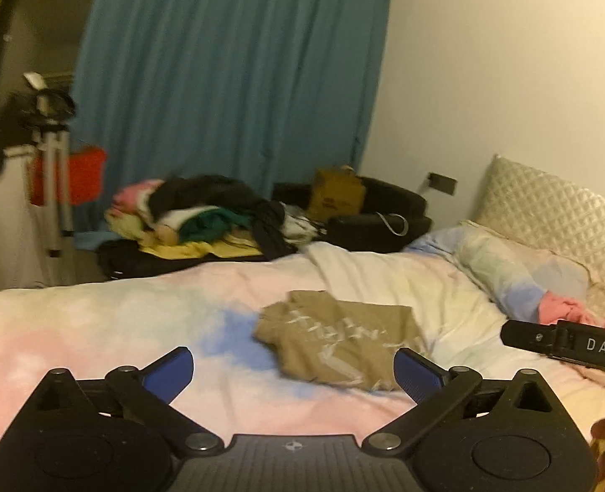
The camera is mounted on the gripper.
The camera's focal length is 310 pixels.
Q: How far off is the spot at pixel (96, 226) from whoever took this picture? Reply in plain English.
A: I'd estimate 4.2 ft.
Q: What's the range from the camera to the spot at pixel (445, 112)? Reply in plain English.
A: The depth is 5.0 ft.
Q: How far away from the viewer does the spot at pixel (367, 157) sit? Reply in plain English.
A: Its depth is about 6.4 ft.
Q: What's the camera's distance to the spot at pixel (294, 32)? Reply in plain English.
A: Estimated at 5.0 ft.
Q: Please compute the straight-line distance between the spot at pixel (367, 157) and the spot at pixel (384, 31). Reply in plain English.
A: They're about 3.1 ft apart.
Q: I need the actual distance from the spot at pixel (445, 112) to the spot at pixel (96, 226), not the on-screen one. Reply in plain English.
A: Somewhere around 6.3 ft.
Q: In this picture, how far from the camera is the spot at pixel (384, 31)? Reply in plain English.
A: The camera is 5.8 ft from the spot at pixel (384, 31).
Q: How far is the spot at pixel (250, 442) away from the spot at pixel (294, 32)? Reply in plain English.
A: I'd say 6.4 ft.
